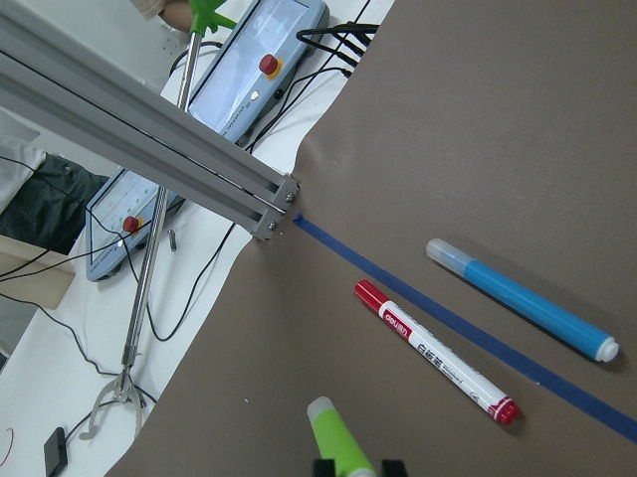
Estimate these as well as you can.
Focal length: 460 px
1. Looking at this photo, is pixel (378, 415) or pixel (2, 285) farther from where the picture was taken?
pixel (2, 285)
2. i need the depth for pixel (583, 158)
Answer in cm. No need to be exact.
30 centimeters
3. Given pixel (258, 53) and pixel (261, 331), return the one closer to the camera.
pixel (261, 331)
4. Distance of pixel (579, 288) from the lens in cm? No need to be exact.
28 centimeters
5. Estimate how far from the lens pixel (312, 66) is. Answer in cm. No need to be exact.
71 centimeters
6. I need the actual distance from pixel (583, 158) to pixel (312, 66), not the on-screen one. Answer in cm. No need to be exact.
50 centimeters
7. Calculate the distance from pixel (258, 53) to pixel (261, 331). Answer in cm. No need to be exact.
53 centimeters
